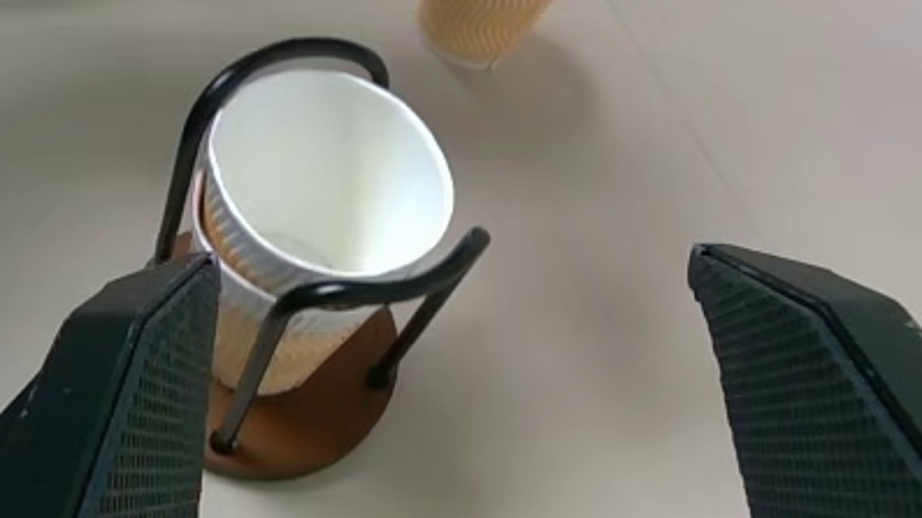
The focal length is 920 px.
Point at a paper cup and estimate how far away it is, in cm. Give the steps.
Pixel: (330, 182)
Edge pixels: (206, 193), (445, 159)
Size in the image = √((445 − 206)² + (193 − 159)²) = 241 px
Actual size ≈ 7.2 cm
Distance = focal length × actual size / size in the image = 920 × 7.2 / 241 = 27.5 cm
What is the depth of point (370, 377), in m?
0.339
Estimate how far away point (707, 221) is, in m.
0.452
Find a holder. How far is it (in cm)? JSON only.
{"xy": [289, 435], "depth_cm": 32.0}
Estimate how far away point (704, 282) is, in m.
0.105
